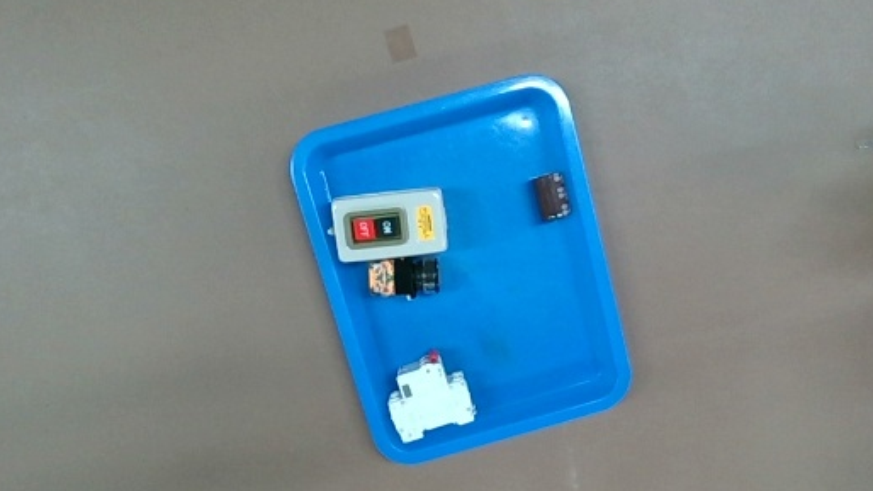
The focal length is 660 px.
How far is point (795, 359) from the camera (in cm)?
70.2
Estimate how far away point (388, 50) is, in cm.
61.2
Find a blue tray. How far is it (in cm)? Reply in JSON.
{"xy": [525, 320], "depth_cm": 66.9}
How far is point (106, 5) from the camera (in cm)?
58.6
